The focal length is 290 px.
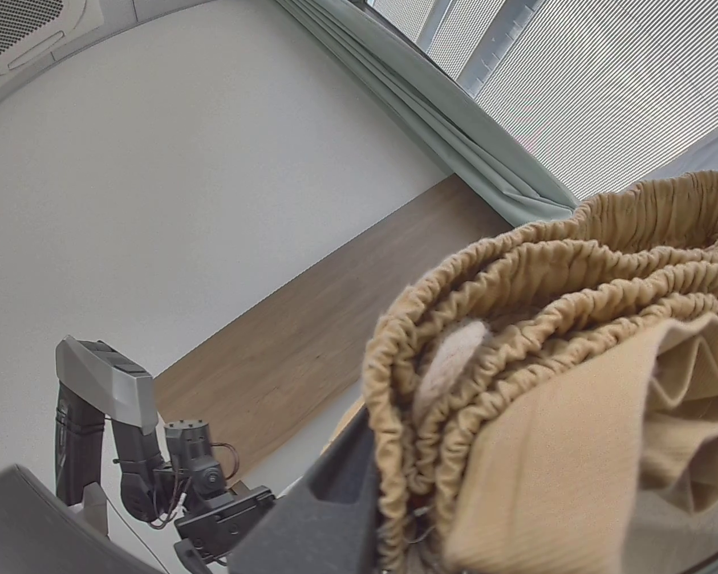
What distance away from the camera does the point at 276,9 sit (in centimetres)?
149.2

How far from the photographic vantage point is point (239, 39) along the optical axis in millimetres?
1353

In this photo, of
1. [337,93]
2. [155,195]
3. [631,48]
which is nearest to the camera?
[631,48]

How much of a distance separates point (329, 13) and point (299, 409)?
5.870 ft

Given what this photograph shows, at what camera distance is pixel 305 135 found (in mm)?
1232

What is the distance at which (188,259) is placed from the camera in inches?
39.61

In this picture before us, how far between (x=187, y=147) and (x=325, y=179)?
63.2 centimetres

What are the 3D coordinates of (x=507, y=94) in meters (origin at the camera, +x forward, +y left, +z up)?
(0.886, -0.554, 0.737)

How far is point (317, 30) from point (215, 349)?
64.94 inches

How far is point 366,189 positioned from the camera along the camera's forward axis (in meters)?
1.20

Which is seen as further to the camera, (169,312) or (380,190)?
(380,190)

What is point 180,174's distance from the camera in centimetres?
109.4

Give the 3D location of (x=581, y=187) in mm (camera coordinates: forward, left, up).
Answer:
(871, -837, 357)

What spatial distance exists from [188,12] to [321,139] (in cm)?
157.4

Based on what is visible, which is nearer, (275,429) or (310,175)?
(275,429)

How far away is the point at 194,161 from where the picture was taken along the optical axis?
1.12m

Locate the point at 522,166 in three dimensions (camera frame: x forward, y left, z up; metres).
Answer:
(0.969, -0.630, 0.460)

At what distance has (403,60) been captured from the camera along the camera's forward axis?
1043 millimetres

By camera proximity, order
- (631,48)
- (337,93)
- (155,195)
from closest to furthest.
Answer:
(631,48), (155,195), (337,93)

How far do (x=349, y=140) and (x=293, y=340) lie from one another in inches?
35.34

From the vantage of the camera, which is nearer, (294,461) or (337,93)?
(294,461)

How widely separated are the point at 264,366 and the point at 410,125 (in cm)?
112.8

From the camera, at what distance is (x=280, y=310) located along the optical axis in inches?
38.74
